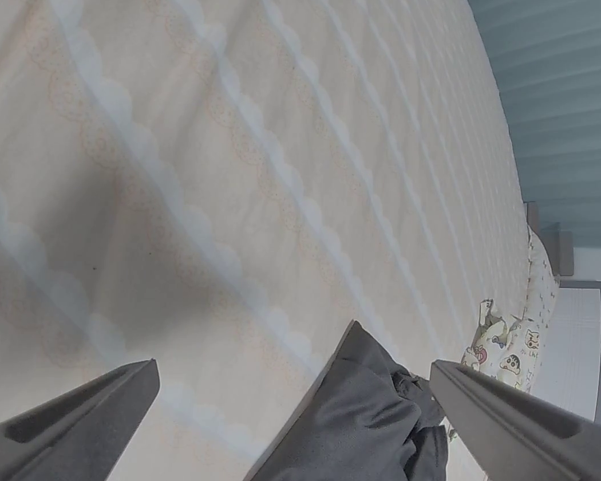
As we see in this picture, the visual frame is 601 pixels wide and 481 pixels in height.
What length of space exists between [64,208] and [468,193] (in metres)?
0.58

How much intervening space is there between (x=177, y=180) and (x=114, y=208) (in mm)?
35

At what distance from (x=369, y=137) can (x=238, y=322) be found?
20.1 cm

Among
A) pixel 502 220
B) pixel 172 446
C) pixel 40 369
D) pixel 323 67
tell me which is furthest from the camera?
pixel 502 220

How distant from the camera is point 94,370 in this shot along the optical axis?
0.376 feet

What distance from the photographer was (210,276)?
0.16 m

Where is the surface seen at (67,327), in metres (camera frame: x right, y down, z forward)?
(-0.102, 0.040, 0.107)

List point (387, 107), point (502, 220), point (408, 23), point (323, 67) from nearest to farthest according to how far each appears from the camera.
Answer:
point (323, 67) < point (387, 107) < point (408, 23) < point (502, 220)

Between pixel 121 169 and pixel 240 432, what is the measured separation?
0.17 metres

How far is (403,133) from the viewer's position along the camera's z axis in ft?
1.04

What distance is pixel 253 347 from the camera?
0.18 metres

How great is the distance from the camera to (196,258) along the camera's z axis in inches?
5.97

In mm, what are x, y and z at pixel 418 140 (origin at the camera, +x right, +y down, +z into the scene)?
(148, -124, 347)

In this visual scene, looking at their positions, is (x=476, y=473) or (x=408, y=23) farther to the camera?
(x=476, y=473)

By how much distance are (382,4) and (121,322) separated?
421mm

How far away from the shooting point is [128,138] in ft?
0.40

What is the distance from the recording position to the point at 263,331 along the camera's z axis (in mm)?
184

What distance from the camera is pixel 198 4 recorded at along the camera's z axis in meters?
0.14

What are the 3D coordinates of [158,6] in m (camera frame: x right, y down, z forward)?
(-0.077, -0.127, 0.124)

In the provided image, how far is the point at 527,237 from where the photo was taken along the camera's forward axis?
1.24 metres

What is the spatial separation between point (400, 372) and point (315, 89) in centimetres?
28.5

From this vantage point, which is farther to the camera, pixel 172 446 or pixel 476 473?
pixel 476 473
